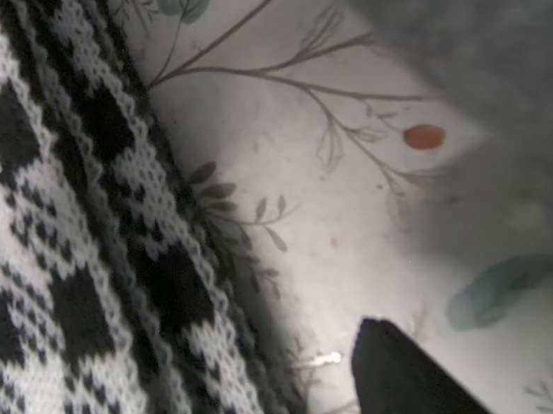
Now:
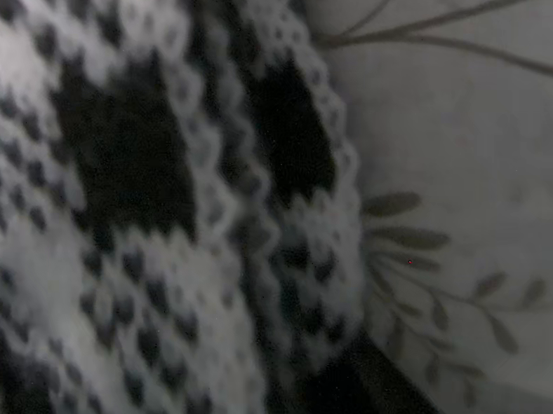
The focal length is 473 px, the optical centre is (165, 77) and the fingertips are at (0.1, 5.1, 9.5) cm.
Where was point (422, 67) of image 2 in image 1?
[194, 85]
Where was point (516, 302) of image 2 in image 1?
[276, 215]
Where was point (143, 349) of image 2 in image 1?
[39, 234]
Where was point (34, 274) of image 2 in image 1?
out of view
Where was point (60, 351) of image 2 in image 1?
[8, 270]
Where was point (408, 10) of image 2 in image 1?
[181, 57]
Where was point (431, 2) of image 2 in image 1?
[189, 50]
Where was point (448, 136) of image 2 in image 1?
[216, 121]
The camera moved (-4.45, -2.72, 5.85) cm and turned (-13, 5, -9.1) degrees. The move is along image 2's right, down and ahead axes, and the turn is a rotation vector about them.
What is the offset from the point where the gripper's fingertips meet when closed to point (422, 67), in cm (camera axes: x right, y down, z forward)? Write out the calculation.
Same point in image 1: (194, 85)
Lens distortion: small
Without the rotation = (194, 85) rotated by (13, -5, 9.1) degrees = (160, -22)
Disparity in x = 160 − 422 = -262 px
Pixels from centre = 160 − 165 = -5 px
Depth = (focal length × move right − pixels from centre × move ahead) / disparity = (473 × (-4.45) − (-5) × 5.85) / (-262) = (-2104.85 − (-29.25)) / (-262) = -2075.6 / (-262) = 7.9 cm
Right of the camera = (x − centre x) × depth / focal length = (422 − 165) × 7.9 / 473 = 4.3 cm
Down from the camera = (y − centre y) × depth / focal length = (67 − 77) × 7.9 / 473 = -0.2 cm
Offset = (right, down, depth) − fingertips = (4.3, -0.2, 7.9) − (0.1, 5.1, 9.5) = (4.2, -5.3, -1.6) cm
Is that point where the fingertips would close? no
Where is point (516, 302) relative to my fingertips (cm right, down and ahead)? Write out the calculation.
Same point in image 1: (276, 215)
Lens distortion: small
Without the rotation = (276, 215) rotated by (13, -5, 9.1) degrees = (216, 115)
Disparity in x = 216 − 516 = -300 px
Pixels from centre = 216 − 165 = 51 px
Depth = (focal length × move right − pixels from centre × move ahead) / disparity = (473 × (-4.45) − 51 × 5.85) / (-300) = (-2104.85 − 298.35) / (-300) = -2403.2 / (-300) = 8.0 cm
Right of the camera ≈ 6.0 cm
Down from the camera ≈ 3.6 cm
Offset = (right, down, depth) − fingertips = (6.0, 3.6, 8.0) − (0.1, 5.1, 9.5) = (5.9, -1.5, -1.5) cm
Is that point where the fingertips would close? no
